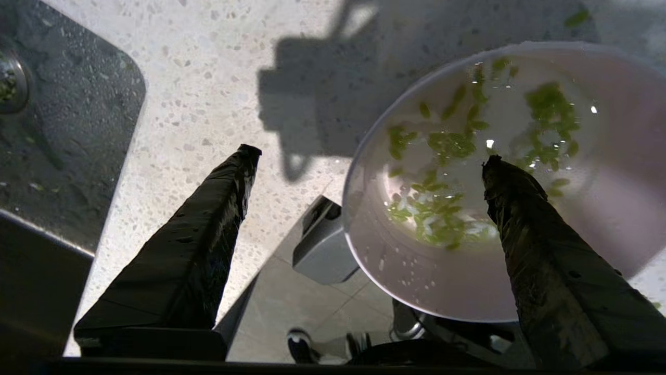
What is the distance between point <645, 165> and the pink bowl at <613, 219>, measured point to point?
About 28 mm, straight-line.
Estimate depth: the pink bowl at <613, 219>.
Roughly 162 mm from the viewpoint.
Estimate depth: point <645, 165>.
149 mm or so.
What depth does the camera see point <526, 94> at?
147 mm, roughly.
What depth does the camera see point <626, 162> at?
Estimated at 155 mm.
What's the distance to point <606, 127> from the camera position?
Point <606, 127> sits about 150 mm away.
